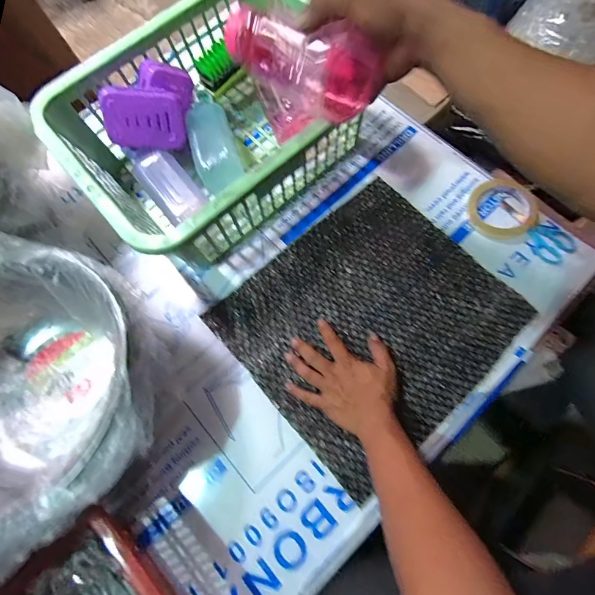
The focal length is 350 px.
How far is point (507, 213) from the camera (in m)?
0.529
